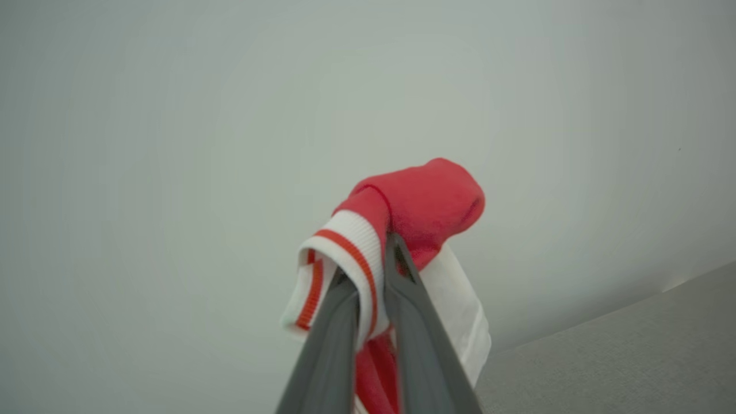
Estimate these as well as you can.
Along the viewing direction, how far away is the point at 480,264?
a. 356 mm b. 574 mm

b

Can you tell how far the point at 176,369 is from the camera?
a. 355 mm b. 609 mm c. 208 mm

b

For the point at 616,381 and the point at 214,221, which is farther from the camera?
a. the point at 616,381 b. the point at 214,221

b

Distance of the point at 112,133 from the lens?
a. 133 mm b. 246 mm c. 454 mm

c

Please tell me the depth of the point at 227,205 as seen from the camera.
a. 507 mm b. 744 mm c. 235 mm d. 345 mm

a

